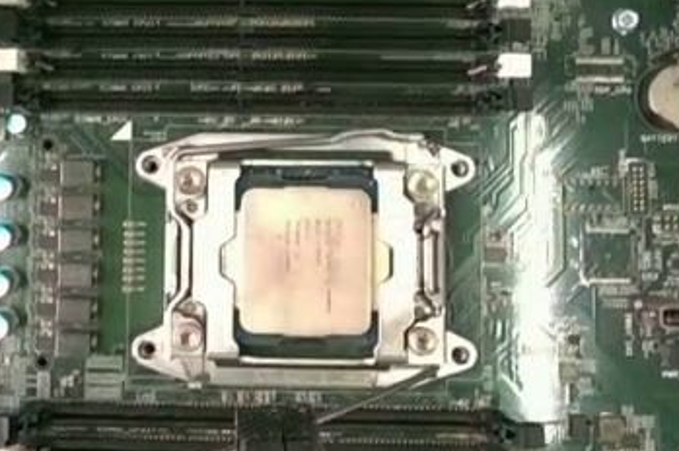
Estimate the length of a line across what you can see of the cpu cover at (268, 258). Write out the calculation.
Real size ≈ 8.2 cm
Edges: (167, 257), (445, 260)
Apparent size = sqrt((445 - 167)^2 + (260 - 257)^2) = 278 px
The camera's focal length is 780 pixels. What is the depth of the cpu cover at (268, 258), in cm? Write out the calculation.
Distance from the camera = focal length * real size / apparent size = 780 * 8.2 / 278 = 23.0 cm
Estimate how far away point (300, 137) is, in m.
0.235
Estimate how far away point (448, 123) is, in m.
0.236
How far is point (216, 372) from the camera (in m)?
0.230
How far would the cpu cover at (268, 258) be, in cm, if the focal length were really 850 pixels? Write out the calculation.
Distance from the camera = focal length * real size / apparent size = 850 * 8.2 / 278 = 25.1 cm
